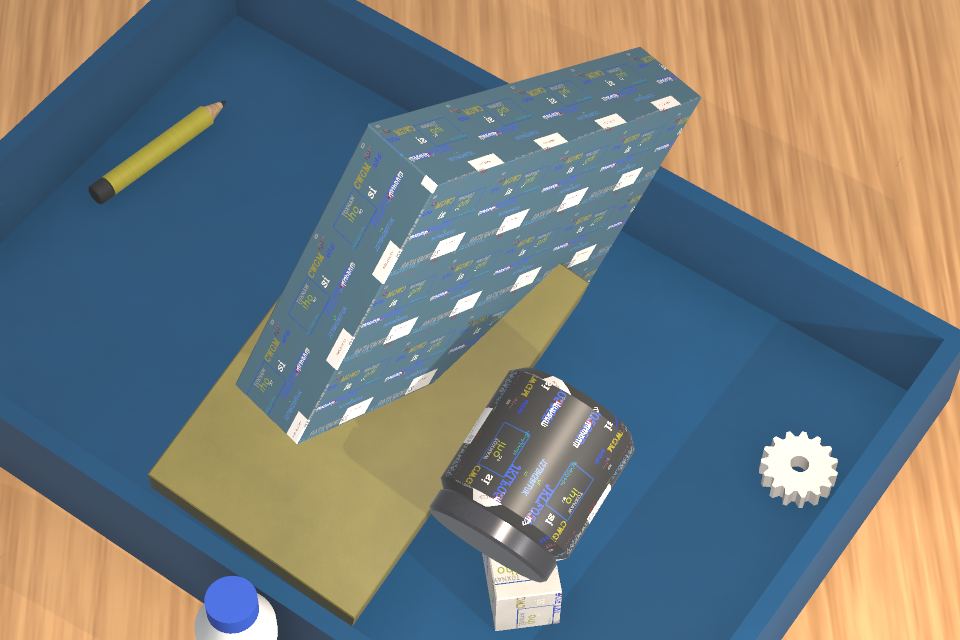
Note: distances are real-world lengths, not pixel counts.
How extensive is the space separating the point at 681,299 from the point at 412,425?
24.8cm

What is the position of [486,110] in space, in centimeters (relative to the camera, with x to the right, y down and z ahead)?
(0.4, -11.6, 123.8)

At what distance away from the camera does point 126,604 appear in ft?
4.51

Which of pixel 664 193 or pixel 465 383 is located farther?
pixel 664 193

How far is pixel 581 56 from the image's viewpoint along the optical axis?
1.63m

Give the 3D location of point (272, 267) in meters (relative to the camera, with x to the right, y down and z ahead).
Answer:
(-0.141, -0.036, 1.518)

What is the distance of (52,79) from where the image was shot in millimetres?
1614

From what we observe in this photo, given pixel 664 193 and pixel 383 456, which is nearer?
pixel 383 456

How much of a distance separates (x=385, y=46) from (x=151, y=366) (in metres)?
0.28

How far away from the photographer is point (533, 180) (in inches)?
49.32

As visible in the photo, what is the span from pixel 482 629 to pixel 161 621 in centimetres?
19.7

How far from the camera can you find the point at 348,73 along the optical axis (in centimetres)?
161.0

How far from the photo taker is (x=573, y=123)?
4.172ft

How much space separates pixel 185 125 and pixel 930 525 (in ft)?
1.90

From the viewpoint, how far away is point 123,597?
1.38m

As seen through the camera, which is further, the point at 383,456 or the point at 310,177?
the point at 310,177

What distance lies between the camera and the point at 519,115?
4.103 feet
